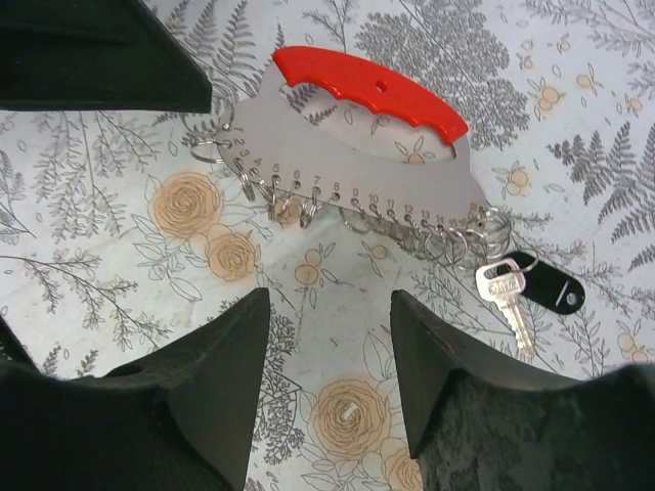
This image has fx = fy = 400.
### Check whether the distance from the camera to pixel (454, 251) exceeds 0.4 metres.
No

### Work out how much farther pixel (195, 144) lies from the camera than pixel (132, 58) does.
0.096 metres

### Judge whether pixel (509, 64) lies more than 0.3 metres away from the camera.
No

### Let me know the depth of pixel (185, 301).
0.215 metres

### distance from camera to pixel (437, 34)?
0.250 metres

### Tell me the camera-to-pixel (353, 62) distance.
0.213 metres

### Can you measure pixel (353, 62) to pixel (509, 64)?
0.105 metres

